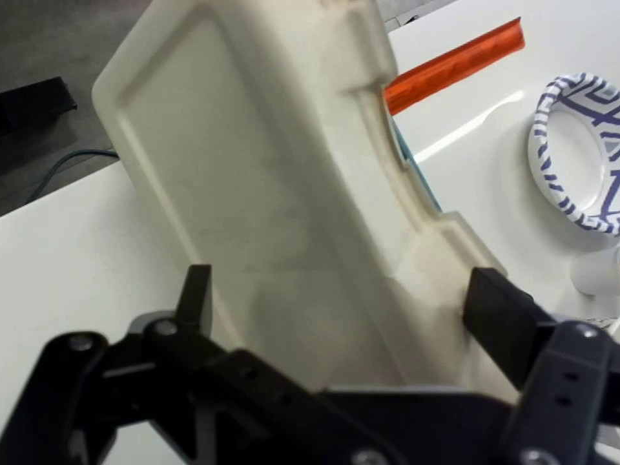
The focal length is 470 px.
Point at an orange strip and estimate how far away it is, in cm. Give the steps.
Position in the image: (454, 64)
Edge pixels: (448, 51), (463, 80)
Apparent size = √((463 − 448)² + (80 − 51)²) = 33 px
True size ≈ 2.8 cm
Depth = focal length × true size ÷ apparent size = 470 × 2.8 ÷ 33 = 39.9 cm
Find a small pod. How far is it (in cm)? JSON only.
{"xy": [612, 270], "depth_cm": 40.0}
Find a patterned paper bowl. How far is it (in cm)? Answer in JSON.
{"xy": [593, 154], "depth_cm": 46.3}
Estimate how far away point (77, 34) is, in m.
1.194
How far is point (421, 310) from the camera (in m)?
0.151
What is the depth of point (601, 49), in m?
0.494
